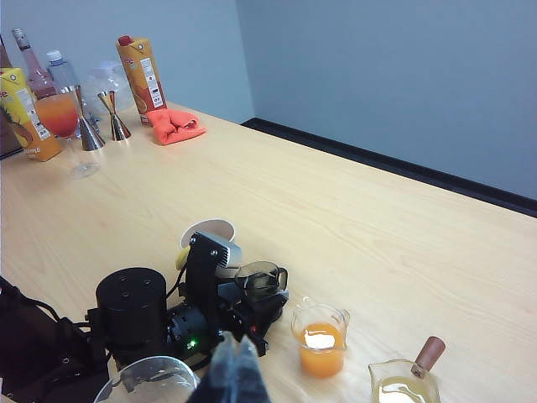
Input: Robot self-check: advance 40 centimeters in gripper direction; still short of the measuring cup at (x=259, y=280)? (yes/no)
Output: no
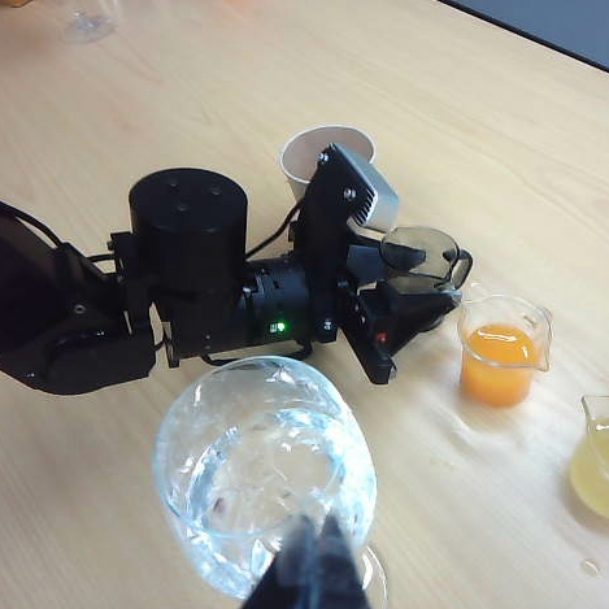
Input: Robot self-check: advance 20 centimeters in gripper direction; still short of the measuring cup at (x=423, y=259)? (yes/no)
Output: yes
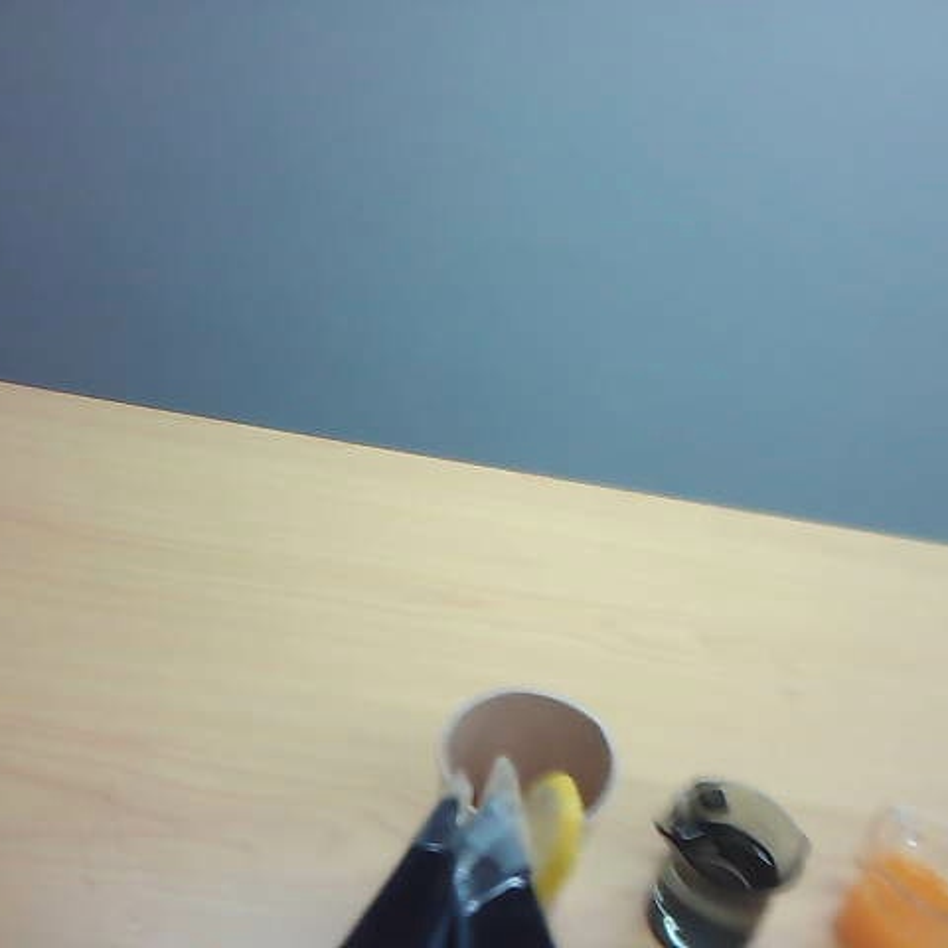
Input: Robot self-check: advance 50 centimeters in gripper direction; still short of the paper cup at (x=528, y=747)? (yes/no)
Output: no
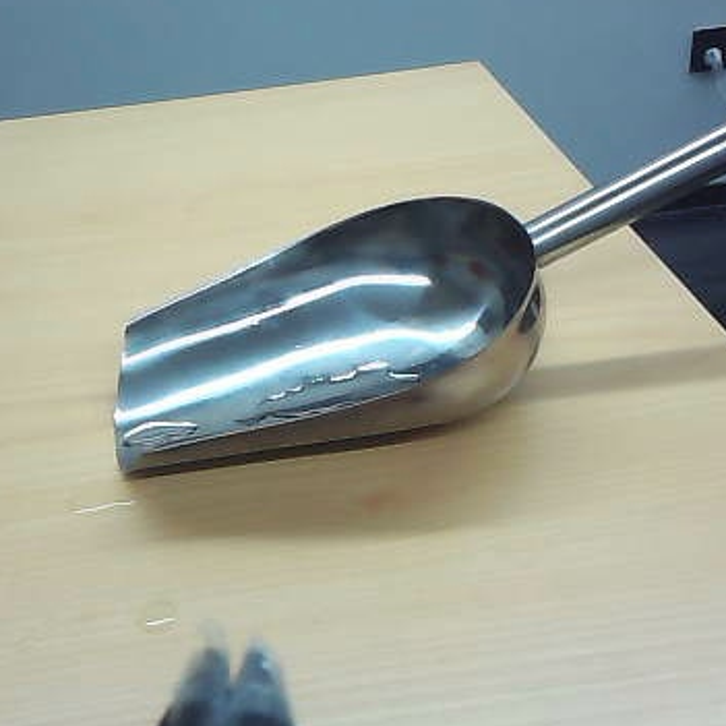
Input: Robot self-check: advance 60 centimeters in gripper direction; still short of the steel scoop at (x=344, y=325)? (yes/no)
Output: no
